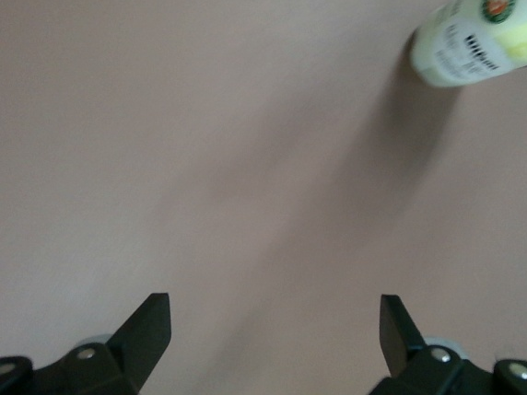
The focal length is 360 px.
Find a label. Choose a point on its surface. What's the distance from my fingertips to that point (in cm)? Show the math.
Where the fingertips would meet: pixel (275, 313), depth ≈ 16.4 cm
Label: pixel (467, 54), depth ≈ 27.5 cm
Ahead = object depth − fingertip depth = 27.5 − 16.4 = 11.1 cm
Right of the fingertips ≈ 14.2 cm
Down from the fingertips ≈ -15.9 cm
Total distance = √(ahead² + right² + down²) = √(11.1² + 14.2² + (-15.9)²) = 24.0 cm
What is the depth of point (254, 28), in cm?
30.7
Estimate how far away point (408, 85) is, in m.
0.341
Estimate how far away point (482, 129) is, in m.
0.362
